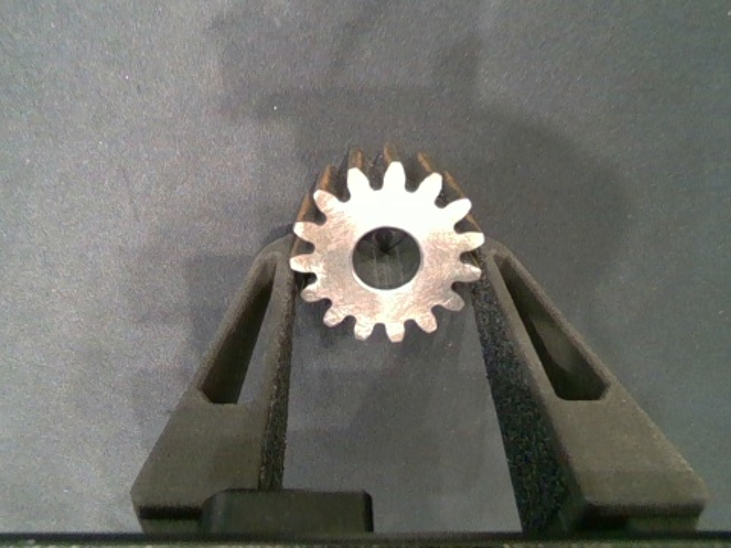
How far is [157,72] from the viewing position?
113 mm

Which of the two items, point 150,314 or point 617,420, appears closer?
point 617,420

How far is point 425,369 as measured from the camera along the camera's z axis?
149mm

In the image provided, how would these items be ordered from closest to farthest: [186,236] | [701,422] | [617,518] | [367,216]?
[617,518] < [367,216] < [186,236] < [701,422]

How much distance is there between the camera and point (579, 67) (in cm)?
11.5

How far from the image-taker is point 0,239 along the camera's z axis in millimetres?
130

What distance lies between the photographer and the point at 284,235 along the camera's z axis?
0.427 ft

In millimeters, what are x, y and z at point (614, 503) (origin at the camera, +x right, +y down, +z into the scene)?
(32, 29, 65)

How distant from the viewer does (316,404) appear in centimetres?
15.5

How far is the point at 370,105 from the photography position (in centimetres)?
11.7

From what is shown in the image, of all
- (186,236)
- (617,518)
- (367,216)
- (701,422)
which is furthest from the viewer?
(701,422)

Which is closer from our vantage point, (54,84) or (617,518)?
(617,518)

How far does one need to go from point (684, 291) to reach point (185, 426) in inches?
5.23

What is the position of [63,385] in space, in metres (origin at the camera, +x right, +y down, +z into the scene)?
(-0.097, 0.036, 0.151)

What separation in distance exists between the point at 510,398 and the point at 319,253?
4.9cm

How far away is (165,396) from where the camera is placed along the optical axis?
153 millimetres

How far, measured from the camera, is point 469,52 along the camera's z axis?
113 mm

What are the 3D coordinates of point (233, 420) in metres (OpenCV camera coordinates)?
(-0.020, 0.022, 0.072)

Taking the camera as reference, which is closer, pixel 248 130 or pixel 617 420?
pixel 617 420

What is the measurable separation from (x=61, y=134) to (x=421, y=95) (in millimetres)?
89

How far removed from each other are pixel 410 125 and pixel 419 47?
0.017 meters

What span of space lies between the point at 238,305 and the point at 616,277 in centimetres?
10.1
